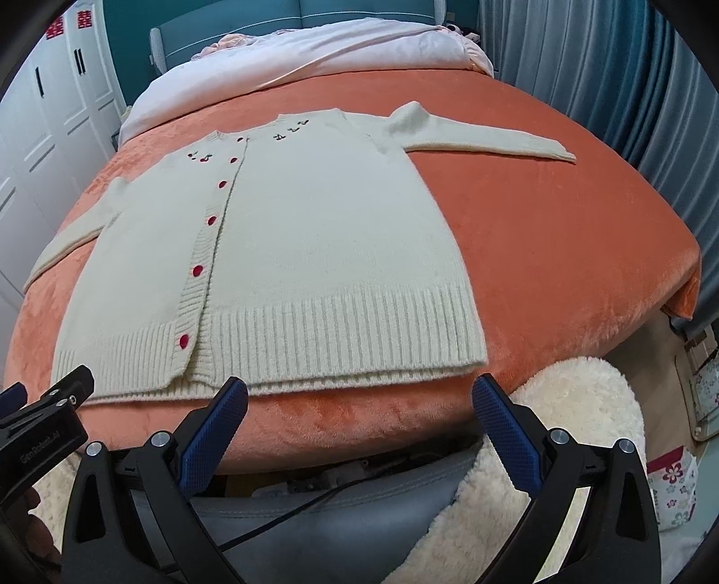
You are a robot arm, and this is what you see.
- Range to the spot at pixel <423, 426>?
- roughly 20.1cm
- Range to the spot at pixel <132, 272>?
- roughly 23.6cm
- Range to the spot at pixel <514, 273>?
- roughly 24.4cm
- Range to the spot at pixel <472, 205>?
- roughly 30.3cm
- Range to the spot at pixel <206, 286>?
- roughly 22.1cm
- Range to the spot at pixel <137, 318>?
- roughly 20.7cm
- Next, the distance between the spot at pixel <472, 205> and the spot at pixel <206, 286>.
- roughly 30.3cm
